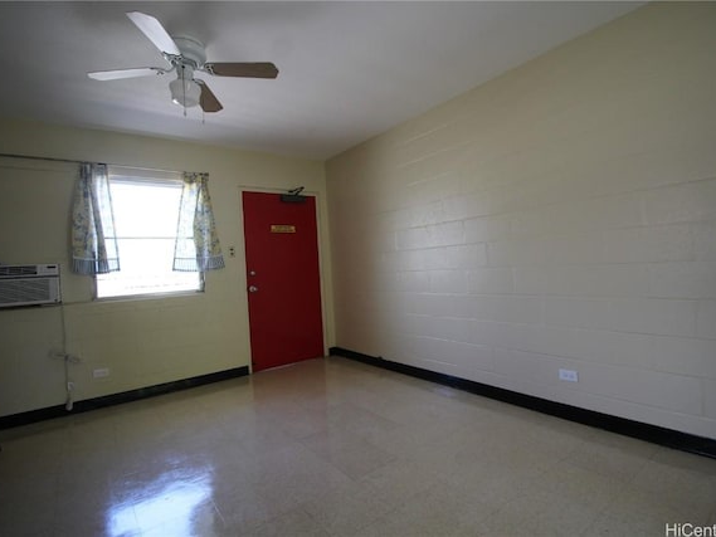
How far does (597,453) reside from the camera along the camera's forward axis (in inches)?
84.0

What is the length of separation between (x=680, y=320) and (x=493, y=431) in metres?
1.35

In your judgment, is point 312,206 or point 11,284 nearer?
point 11,284

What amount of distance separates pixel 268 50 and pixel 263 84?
0.44m

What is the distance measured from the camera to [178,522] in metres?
1.81

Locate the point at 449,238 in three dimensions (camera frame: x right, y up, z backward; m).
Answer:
(0.88, 0.29, -3.35)

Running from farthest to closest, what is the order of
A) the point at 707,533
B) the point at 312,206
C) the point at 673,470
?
the point at 312,206
the point at 673,470
the point at 707,533

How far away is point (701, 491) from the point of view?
1732 mm

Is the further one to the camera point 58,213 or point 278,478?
point 58,213

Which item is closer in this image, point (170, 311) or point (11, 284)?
point (11, 284)

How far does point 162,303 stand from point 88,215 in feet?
3.54

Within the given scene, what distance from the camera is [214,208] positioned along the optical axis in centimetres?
417

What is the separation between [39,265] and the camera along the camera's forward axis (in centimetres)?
326

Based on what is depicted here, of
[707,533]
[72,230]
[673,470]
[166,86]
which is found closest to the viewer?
[707,533]

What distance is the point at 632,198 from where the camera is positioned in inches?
86.7

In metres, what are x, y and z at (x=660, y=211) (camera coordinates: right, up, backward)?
(1.83, 0.34, -2.10)

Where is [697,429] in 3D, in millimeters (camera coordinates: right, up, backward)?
(1983, -939, -2022)

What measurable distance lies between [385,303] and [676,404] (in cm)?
265

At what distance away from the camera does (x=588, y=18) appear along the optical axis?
7.29 feet

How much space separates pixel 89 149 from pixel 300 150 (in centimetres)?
215

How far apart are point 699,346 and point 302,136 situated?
12.5ft

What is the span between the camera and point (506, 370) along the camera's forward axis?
9.76 ft

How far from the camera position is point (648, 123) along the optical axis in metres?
2.13
